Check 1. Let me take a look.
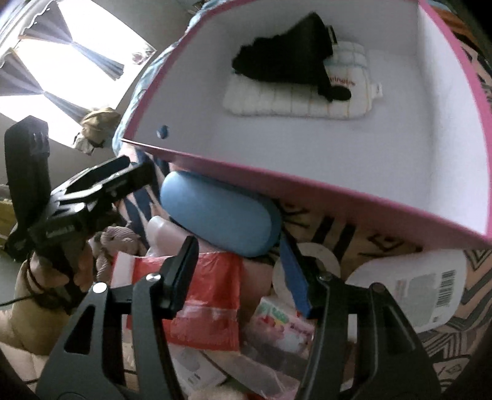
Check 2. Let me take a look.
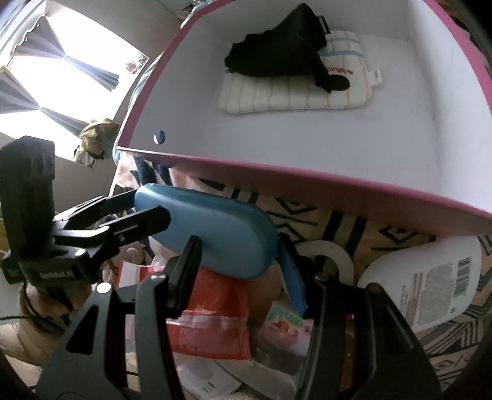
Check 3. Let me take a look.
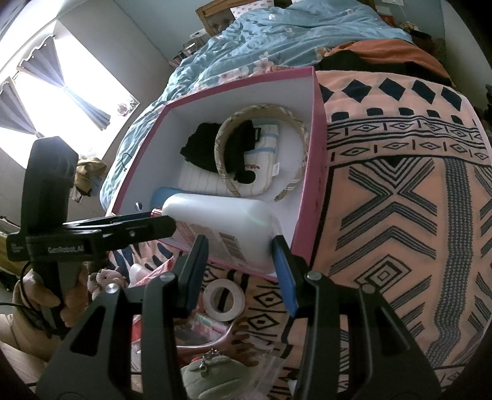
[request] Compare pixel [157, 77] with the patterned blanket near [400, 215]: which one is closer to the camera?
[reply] The patterned blanket near [400, 215] is nearer.
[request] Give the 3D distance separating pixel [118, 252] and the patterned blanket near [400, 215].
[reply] Somewhere around 21.3 inches.
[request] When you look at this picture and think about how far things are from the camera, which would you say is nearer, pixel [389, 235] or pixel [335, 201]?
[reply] Pixel [389, 235].
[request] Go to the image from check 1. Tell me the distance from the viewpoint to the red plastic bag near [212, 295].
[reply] 5.6 inches or so.
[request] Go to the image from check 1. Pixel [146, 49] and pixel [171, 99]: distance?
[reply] ~91.1 inches
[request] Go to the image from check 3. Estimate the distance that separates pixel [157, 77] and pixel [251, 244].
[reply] ~106.6 inches
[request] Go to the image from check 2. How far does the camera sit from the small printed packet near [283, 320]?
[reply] The camera is 4.7 inches from the small printed packet near [283, 320].
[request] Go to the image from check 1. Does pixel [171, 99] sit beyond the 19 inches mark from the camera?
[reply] no
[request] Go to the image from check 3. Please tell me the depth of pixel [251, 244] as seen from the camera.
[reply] I'd estimate 4.5 inches.
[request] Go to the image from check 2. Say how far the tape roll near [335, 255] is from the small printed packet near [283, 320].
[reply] They're about 2.5 inches apart.
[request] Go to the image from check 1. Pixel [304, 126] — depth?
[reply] Its depth is about 6.7 inches.
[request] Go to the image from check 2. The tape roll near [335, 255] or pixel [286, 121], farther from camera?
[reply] The farther one is pixel [286, 121].
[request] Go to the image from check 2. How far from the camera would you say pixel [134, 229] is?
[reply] Its depth is about 4.3 inches.
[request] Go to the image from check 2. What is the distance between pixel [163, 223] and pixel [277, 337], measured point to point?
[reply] I get 4.9 inches.
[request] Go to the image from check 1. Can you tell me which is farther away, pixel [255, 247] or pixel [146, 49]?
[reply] My answer is pixel [146, 49].
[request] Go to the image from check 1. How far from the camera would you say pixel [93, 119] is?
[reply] 53.6 inches.
